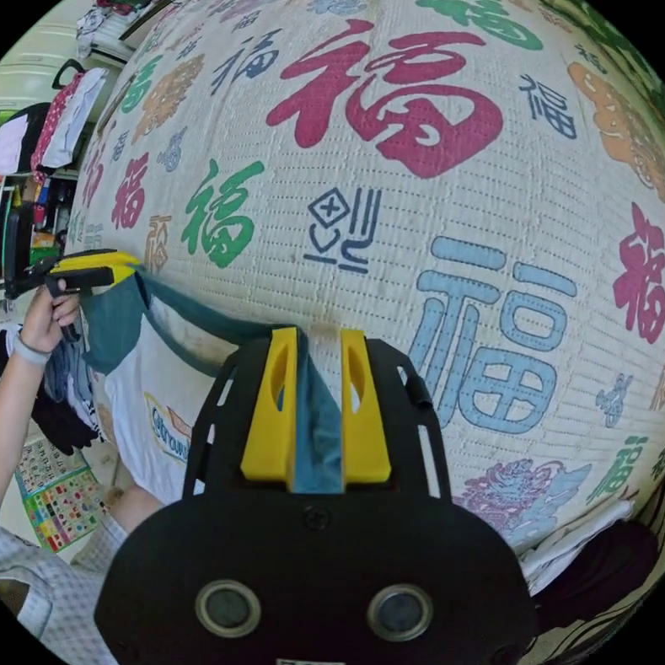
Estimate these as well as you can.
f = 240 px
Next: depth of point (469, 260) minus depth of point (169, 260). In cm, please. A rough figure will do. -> -8
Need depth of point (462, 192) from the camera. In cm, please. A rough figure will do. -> 13
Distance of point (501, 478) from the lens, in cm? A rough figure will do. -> 15
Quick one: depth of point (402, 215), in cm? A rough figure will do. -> 15
